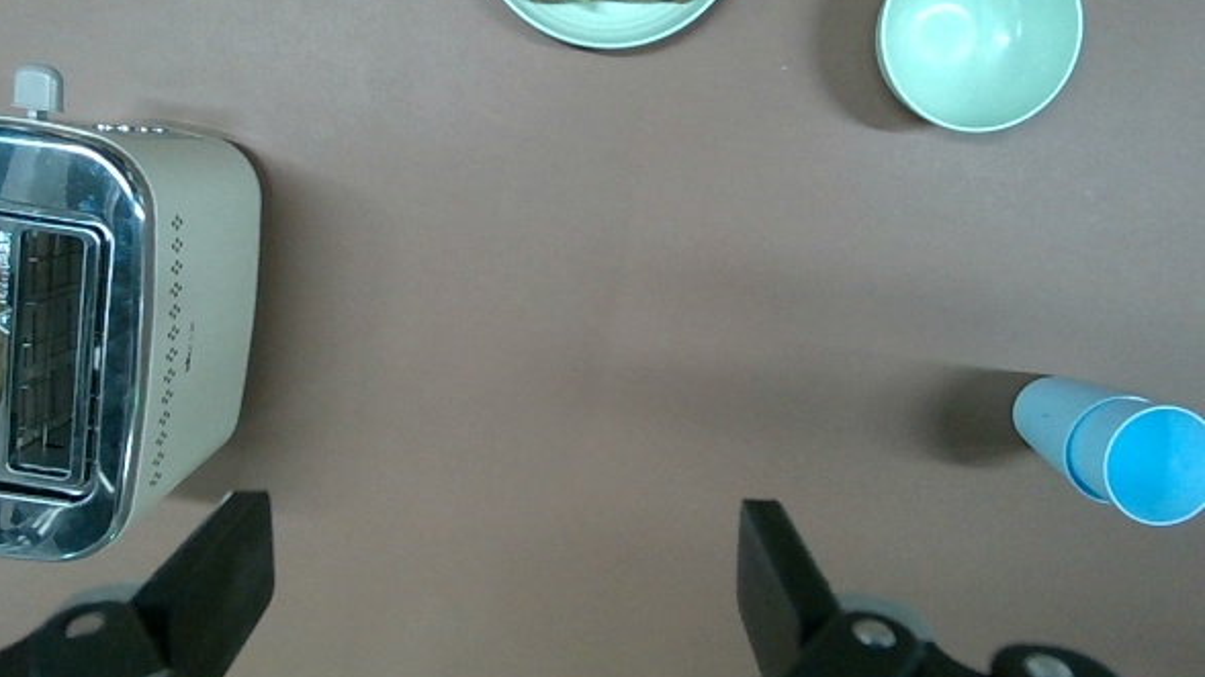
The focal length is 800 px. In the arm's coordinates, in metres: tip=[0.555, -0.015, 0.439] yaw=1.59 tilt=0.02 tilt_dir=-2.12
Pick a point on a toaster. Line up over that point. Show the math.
Toaster: at (115, 232)
Where the gripper would land: (552, 277)
Offset right in the picture: about -0.235 m
Offset up in the picture: about 0.052 m
Picture right, in the arm's axes = (cos(yaw), sin(yaw)) = (cos(1.59), sin(1.59)) = (-0.019, 1.000)
Picture up, in the arm's axes = (-sin(yaw), cos(yaw)) = (-1.000, -0.019)
Move = offset right * picture right + offset up * picture up = -0.235 * (-0.019, 1.000) + 0.052 * (-1.000, -0.019) = (-0.048, -0.236) m
New position = tip + move = (0.555, -0.015) + (-0.048, -0.236) = (0.507, -0.251) m
Length of the move = sqrt((-0.048)^2 + (-0.236)^2) = 0.241 m
Lined up already (within 0.02 m)? 0.241 >= 0.02, so no
